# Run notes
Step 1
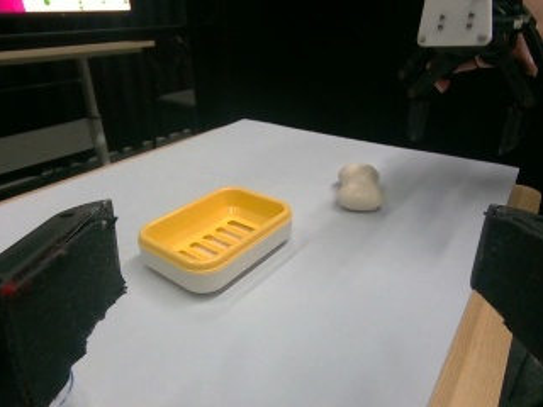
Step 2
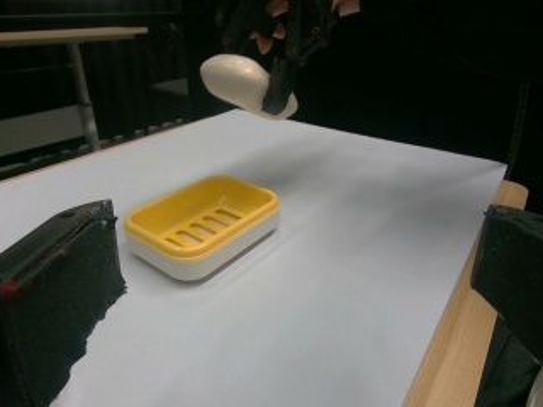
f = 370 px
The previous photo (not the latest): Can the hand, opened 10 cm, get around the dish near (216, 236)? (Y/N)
N.

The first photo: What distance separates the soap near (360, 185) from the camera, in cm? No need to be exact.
42 cm.

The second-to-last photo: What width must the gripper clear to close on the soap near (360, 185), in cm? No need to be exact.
5 cm.

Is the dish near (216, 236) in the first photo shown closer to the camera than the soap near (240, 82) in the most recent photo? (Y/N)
N.

